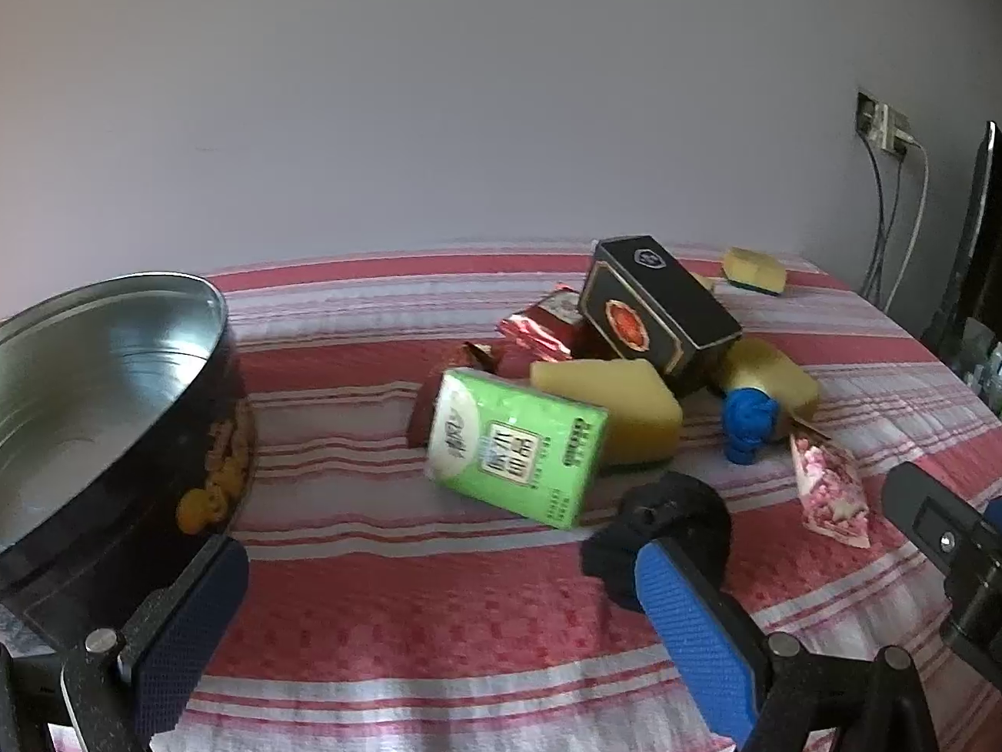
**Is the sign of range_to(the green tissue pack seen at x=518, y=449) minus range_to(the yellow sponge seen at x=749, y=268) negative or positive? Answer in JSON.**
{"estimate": "negative"}

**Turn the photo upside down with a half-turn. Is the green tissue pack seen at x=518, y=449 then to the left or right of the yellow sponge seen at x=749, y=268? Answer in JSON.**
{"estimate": "right"}

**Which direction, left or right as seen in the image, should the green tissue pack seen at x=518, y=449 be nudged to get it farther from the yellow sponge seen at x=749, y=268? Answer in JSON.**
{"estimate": "left"}

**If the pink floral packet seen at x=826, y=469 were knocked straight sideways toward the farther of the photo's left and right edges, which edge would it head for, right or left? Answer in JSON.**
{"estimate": "left"}

